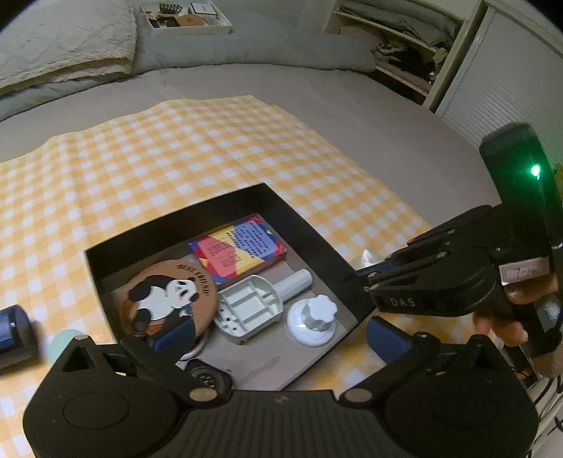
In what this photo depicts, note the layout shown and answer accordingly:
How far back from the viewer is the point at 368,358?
246 millimetres

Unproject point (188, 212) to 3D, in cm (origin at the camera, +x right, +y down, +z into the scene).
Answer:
(-8.8, -4.1, 23.5)

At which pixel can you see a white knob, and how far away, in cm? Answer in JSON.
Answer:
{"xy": [312, 317], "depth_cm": 22.6}

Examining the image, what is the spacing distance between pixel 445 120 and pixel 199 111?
1.231 m

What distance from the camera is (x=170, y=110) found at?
0.446m

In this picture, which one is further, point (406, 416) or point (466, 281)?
point (466, 281)

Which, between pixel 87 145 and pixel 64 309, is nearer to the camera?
pixel 64 309

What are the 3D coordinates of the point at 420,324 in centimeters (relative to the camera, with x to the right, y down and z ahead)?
(17.4, 8.4, 28.7)

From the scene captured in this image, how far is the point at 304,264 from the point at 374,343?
15.8cm

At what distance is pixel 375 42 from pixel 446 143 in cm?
91.4

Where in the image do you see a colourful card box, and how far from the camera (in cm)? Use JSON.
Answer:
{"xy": [237, 248], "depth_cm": 27.1}

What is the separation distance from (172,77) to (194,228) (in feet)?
2.204

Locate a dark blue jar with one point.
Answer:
[13, 327]

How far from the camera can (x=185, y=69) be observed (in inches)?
26.63

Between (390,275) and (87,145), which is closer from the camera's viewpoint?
(390,275)

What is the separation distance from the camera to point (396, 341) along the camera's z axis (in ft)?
0.342

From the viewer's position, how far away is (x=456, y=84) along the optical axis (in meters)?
0.877

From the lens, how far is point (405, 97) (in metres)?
1.110

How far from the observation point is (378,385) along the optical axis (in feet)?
0.210

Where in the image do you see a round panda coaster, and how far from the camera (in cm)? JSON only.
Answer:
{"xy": [169, 296], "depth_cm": 21.8}

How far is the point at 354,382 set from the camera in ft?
0.744

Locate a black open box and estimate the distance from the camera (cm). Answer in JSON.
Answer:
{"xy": [299, 235], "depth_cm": 26.5}
